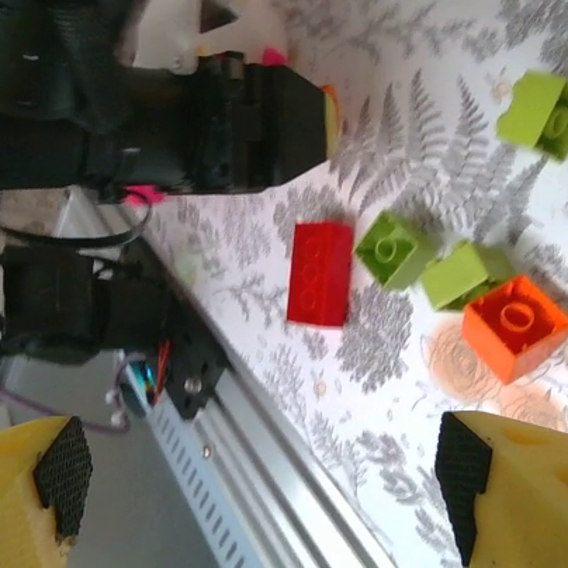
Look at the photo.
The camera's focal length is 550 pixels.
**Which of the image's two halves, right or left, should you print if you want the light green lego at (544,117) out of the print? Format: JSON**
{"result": "left"}

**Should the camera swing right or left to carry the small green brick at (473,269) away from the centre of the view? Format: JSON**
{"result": "left"}

